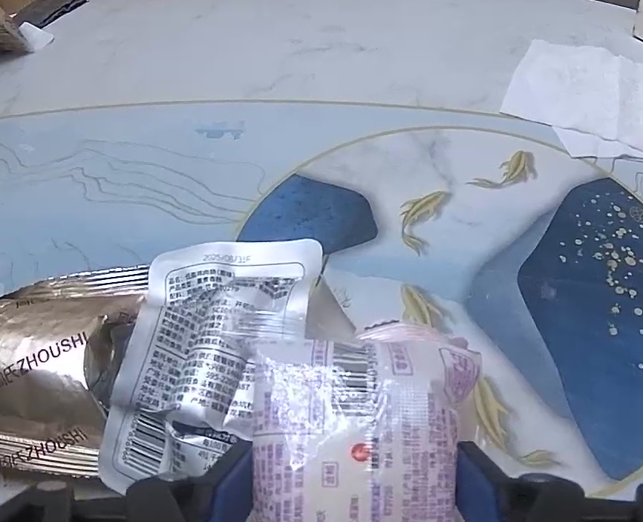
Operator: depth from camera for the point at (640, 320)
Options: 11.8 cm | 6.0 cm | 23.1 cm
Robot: 23.1 cm
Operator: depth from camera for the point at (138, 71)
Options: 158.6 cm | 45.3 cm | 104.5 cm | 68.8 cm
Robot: 45.3 cm
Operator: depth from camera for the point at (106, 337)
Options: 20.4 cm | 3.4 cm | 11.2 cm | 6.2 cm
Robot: 20.4 cm
